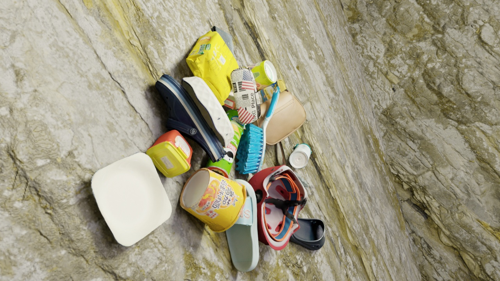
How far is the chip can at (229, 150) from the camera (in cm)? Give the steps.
Edge pixels: (236, 110), (213, 171)
Real span across the view ≈ 18.6 cm
Span in pixels = √((236 - 213)² + (171 - 110)²) = 65 px
Focal length ≈ 360 px
Depth = focal length × real span / span in pixels = 360 × 18.6 / 65 = 103.0 cm
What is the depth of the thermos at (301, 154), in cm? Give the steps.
Edge pixels: (300, 143), (300, 168)
Real span across the view ≈ 9.5 cm
Span in pixels = 168 - 143 = 25 px
Depth = focal length × real span / span in pixels = 360 × 9.5 / 25 = 136.8 cm
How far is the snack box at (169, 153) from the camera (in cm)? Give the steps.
Edge pixels: (158, 137), (185, 172)
Real span across the view ≈ 10.3 cm
Span in pixels = √((185 - 158)² + (172 - 137)²) = 44 px
Depth = focal length × real span / span in pixels = 360 × 10.3 / 44 = 84.3 cm
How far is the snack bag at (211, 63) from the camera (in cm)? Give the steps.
Edge pixels: (192, 48), (231, 91)
Real span across the view ≈ 17.0 cm
Span in pixels = √((231 - 192)² + (91 - 48)²) = 58 px
Depth = focal length × real span / span in pixels = 360 × 17.0 / 58 = 105.5 cm
